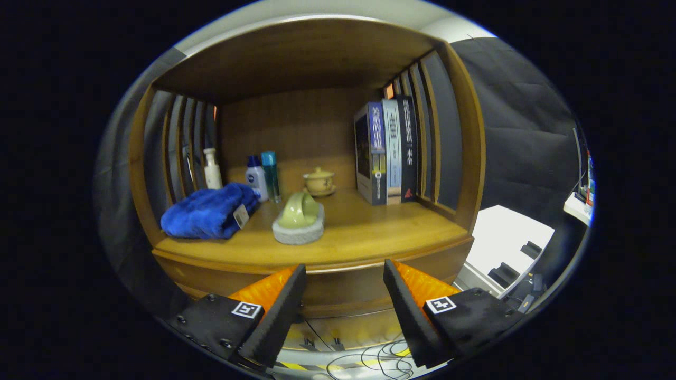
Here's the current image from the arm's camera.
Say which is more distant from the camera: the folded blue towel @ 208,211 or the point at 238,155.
point at 238,155
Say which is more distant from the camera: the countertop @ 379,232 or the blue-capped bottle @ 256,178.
blue-capped bottle
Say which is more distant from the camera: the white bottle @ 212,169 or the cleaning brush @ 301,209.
white bottle
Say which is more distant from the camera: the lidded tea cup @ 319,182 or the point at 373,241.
lidded tea cup @ 319,182
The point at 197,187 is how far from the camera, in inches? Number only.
12.6
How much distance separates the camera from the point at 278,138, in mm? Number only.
468
